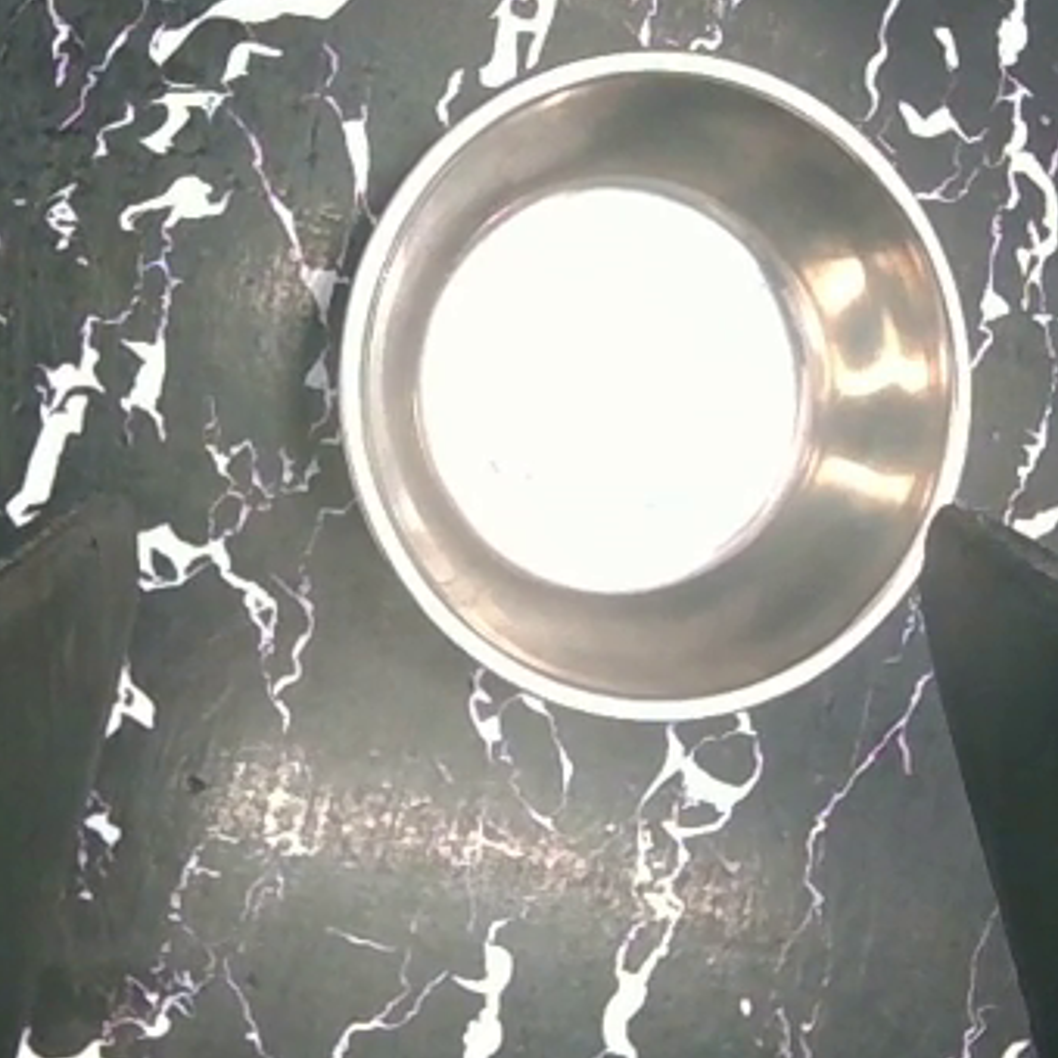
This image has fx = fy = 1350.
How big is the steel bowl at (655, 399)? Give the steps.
True size ≈ 13.7 cm
Edge pixels: (655, 54), (655, 717)
Size in the image = 717 − 54 = 663 px
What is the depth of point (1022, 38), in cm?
35.2
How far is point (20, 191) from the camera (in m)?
0.285
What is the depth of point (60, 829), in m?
0.127
